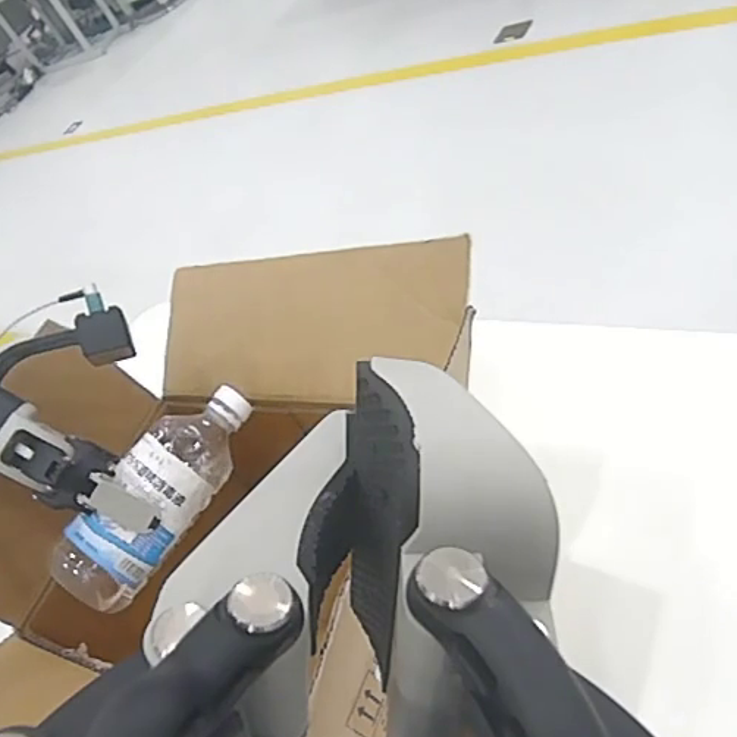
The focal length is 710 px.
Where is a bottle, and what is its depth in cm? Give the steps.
Location: (178, 461)
Edges: (74, 595), (235, 391)
Span in pixels = sqrt((235 - 74)^2 + (595 - 391)^2) = 260 px
Actual span: about 17.7 cm
Depth = focal length * actual span / span in pixels = 710 * 17.7 / 260 = 48.3 cm
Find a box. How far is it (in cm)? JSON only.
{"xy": [289, 332], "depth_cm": 55.6}
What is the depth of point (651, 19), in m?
2.17
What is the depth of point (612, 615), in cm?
50.6
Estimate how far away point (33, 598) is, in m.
0.56
